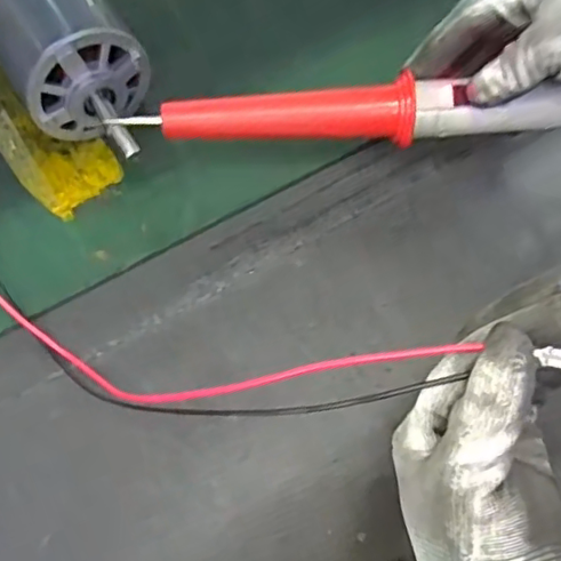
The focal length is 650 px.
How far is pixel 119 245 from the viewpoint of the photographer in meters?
0.41

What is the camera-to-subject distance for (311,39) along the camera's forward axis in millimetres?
505

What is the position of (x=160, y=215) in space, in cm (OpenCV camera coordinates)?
(-7.7, -4.0, 42.7)

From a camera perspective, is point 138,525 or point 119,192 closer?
point 138,525

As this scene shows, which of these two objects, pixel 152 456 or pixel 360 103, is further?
pixel 360 103

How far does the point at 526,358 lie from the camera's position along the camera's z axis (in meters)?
0.24

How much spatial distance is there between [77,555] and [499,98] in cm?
34.3

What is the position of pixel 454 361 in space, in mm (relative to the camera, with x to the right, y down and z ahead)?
(71, 34, 267)

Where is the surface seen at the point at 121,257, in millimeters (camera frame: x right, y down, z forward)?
(-98, -13, 409)

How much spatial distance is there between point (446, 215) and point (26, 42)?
28.1cm

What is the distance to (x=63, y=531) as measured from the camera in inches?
13.35

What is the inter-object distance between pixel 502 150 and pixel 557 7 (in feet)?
0.40

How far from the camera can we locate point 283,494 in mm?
353

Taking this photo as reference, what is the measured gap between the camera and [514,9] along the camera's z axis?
1.207 ft

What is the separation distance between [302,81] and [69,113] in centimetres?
16.6

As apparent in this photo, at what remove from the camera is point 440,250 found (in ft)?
1.39

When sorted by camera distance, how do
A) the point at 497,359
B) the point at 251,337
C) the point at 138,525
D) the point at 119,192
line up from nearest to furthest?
the point at 497,359, the point at 138,525, the point at 251,337, the point at 119,192

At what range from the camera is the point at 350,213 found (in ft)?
1.40

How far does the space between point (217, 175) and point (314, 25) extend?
6.00 inches

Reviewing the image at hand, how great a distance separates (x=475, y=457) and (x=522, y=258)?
0.701 ft

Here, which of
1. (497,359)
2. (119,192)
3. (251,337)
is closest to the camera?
(497,359)

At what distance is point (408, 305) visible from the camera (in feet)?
1.33

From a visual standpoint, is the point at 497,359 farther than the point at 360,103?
No
